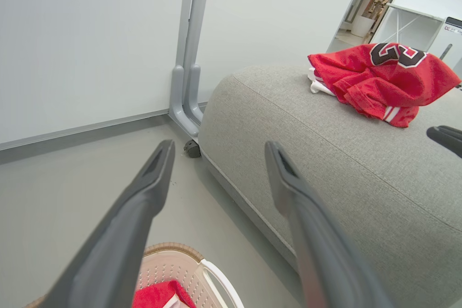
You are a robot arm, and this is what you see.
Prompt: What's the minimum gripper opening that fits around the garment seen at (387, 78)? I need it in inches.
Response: 5 in

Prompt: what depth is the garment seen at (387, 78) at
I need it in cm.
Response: 37 cm

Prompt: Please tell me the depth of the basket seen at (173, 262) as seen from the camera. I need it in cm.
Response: 35 cm

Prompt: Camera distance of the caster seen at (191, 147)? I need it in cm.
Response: 68 cm

